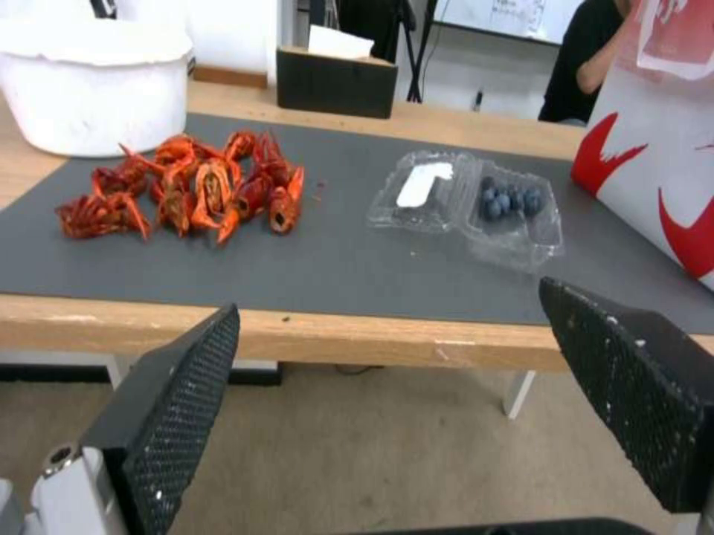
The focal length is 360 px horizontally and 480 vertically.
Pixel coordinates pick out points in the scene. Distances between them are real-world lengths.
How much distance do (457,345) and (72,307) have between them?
0.290 m

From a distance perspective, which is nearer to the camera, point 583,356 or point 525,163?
point 583,356

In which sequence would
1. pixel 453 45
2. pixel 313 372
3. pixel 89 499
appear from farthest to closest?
1. pixel 453 45
2. pixel 313 372
3. pixel 89 499

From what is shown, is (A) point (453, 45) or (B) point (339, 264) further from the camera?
(A) point (453, 45)

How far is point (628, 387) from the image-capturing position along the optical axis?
8.3 cm

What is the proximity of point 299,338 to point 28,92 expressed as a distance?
37.6 centimetres

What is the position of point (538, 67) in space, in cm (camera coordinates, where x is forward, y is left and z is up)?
(322.8, -157.7, 140.9)

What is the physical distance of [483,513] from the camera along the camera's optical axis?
1058mm

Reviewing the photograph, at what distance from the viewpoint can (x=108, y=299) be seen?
0.886 feet

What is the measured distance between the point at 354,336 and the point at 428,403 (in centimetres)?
110.0

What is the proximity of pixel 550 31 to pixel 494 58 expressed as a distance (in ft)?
1.476

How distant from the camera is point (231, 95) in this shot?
28.10 inches

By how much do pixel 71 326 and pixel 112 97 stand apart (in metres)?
0.242

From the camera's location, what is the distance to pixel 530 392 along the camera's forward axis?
1431 millimetres

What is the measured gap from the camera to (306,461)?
107.9cm

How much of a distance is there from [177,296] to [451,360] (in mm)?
222

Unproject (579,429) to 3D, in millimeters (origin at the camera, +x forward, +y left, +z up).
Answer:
(1347, -804, -421)

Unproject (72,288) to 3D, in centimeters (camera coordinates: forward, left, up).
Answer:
(27.2, 21.9, -0.6)

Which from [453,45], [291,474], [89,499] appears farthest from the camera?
[453,45]

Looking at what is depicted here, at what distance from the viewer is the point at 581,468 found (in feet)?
4.036

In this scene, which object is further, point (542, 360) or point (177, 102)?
point (177, 102)

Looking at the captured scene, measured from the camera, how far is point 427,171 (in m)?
0.472

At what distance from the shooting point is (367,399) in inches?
50.42
